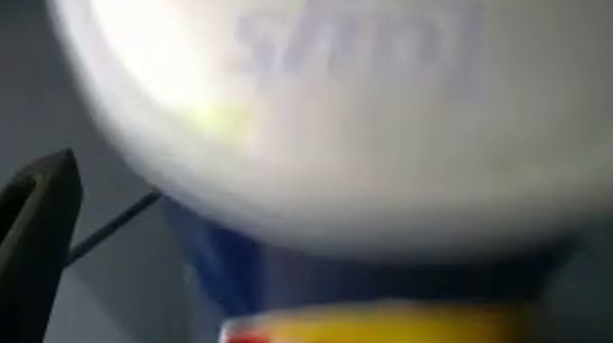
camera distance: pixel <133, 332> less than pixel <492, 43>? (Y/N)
N
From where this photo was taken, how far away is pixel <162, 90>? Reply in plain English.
Looks like 64 mm.
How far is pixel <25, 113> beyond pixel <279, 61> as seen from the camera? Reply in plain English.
Around 272 mm, I think.
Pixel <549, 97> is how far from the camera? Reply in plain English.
About 61 mm from the camera.
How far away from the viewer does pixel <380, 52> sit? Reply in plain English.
64 mm.
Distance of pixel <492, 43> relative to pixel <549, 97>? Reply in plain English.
I get 7 mm.
